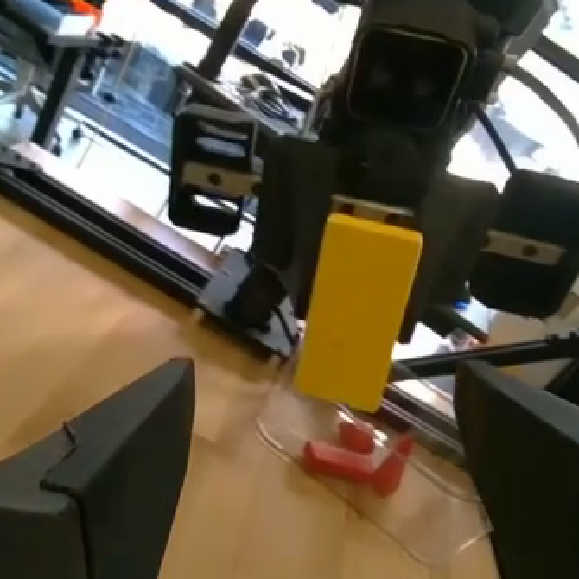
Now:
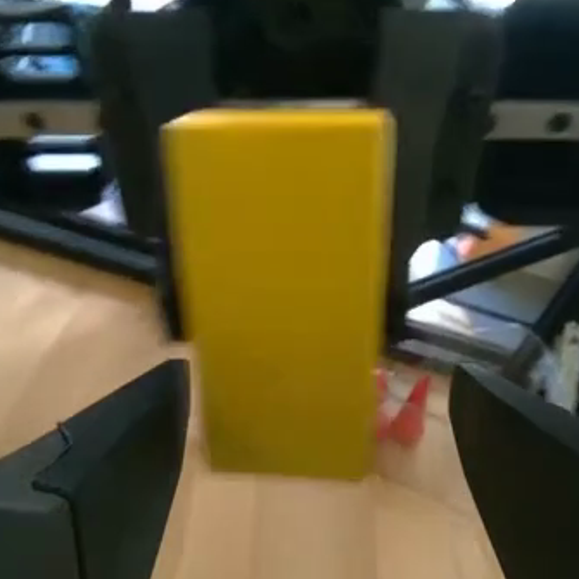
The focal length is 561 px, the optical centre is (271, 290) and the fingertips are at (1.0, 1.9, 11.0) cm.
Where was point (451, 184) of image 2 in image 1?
[455, 271]
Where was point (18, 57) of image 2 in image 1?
[213, 139]
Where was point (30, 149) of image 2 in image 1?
[198, 191]
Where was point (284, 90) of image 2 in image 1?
[370, 197]
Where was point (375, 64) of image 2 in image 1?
[424, 196]
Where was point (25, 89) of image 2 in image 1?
[209, 156]
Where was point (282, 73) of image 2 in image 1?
[371, 187]
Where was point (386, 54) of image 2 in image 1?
[431, 193]
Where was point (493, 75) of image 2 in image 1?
[491, 217]
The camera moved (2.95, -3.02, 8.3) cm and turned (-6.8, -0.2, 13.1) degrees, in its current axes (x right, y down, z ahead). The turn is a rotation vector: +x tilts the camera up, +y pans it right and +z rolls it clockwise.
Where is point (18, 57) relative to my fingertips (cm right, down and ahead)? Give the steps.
In image 1: (213, 139)
Lens distortion: small
With the camera's turn undone = (213, 139) rotated by (6.8, 0.2, -13.1) degrees = (171, 83)
Shift in x = 171 - 18 = 153 px
Pixels from centre = 171 - 271 = -100 px
Depth = (focal length × move right - pixels from centre × move ahead) / shift = (561 × 2.95 - (-100) × 8.3) / 153 = (1654.95 - (-830)) / 153 = 2484.95 / 153 = 16.2 cm
Right of the camera = (x - centre x) × depth / focal length = (18 - 271) × 16.2 / 561 = -7.3 cm
Down from the camera = (y - centre y) × depth / focal length = (57 - 290) × 16.2 / 561 = -6.7 cm
Offset = (right, down, depth) - fingertips = (-7.3, -6.7, 16.2) - (1.0, 1.9, 11.0) = (-8.3, -8.6, 5.2) cm
If I closed now, would that point be between the fingertips? no
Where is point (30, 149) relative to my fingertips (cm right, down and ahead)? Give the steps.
In image 1: (198, 191)
Lens distortion: small
With the camera's turn undone = (198, 191) rotated by (6.8, 0.2, -13.1) degrees = (169, 141)
Shift in x = 169 - 30 = 139 px
Pixels from centre = 169 - 271 = -102 px
Depth = (focal length × move right - pixels from centre × move ahead) / shift = (561 × 2.95 - (-102) × 8.3) / 139 = (1654.95 - (-846.6)) / 139 = 2501.55 / 139 = 18.0 cm
Right of the camera = (x - centre x) × depth / focal length = (30 - 271) × 18.0 / 561 = -7.7 cm
Down from the camera = (y - centre y) × depth / focal length = (149 - 290) × 18.0 / 561 = -4.5 cm
Offset = (right, down, depth) - fingertips = (-7.7, -4.5, 18.0) - (1.0, 1.9, 11.0) = (-8.7, -6.4, 7.0) cm
If I closed now, would that point be between the fingertips? no
